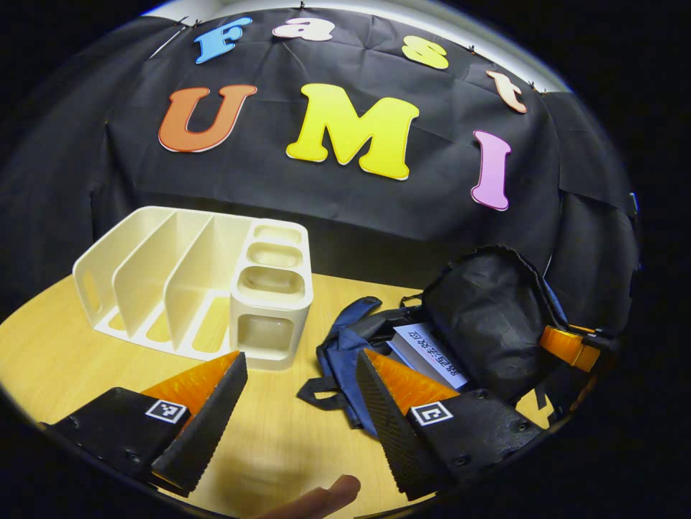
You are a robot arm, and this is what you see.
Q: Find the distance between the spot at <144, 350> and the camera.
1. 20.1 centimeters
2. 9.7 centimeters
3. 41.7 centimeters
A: 1
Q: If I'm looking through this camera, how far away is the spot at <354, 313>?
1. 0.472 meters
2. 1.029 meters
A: 1
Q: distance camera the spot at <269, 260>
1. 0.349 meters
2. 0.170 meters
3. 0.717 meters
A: 1
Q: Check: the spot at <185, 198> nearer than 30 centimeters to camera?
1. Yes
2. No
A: 2
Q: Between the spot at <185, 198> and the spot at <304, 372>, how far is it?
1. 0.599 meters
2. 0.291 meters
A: 1
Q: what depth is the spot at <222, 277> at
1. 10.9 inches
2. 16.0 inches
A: 2
